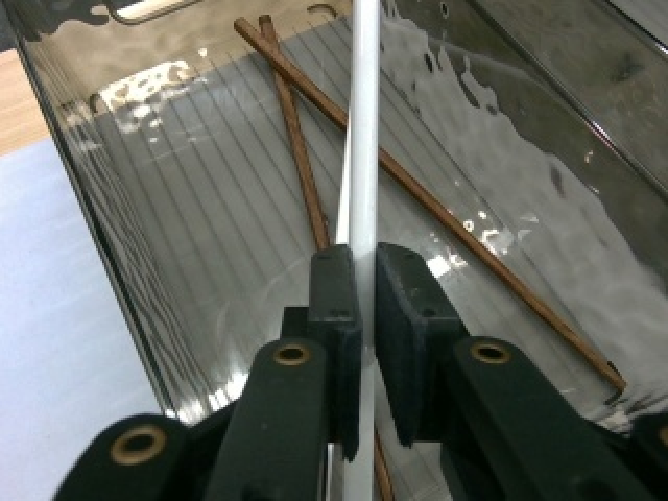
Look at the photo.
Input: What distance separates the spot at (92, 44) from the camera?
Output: I'd say 220 millimeters.
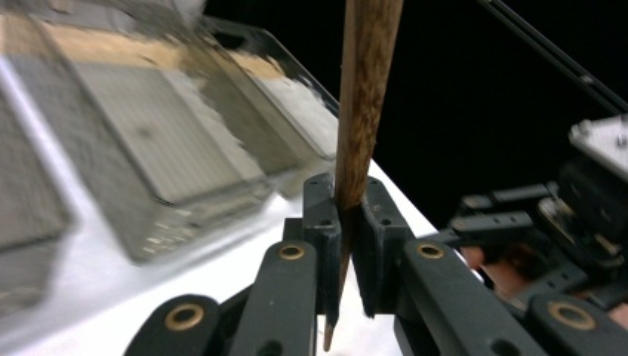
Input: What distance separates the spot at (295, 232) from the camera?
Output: I'd say 89 millimeters.
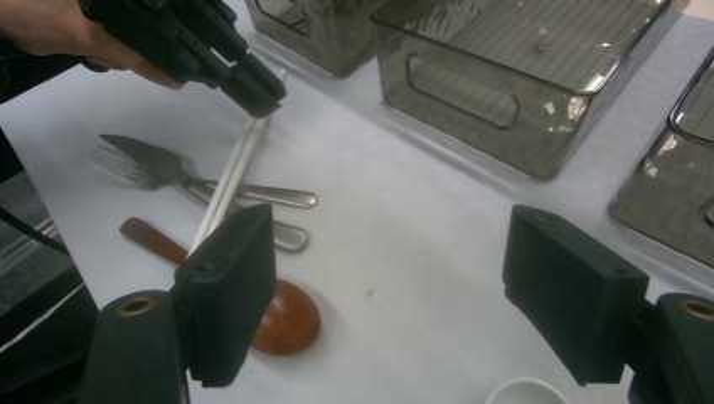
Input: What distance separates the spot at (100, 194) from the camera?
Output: I'd say 303 millimeters.
